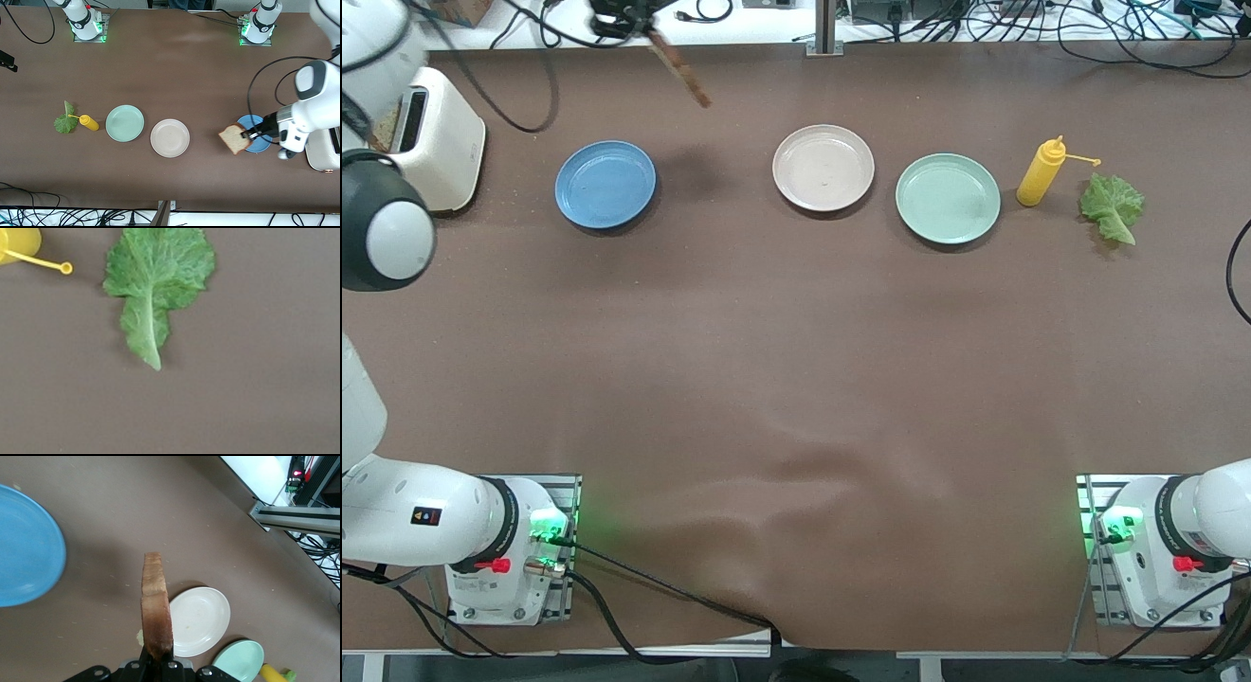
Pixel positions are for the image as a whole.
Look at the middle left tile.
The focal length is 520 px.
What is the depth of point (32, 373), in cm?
61.3
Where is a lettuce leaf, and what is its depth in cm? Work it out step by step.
Position in the image: (158, 271)
Opposite edges: (107, 258), (189, 304)
Apparent size = sqrt((189 - 107)^2 + (304 - 258)^2) = 94 px
Actual size: about 10.5 cm
Depth = focal length * actual size / apparent size = 520 * 10.5 / 94 = 58.1 cm
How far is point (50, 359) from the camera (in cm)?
60.9
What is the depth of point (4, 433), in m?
0.629
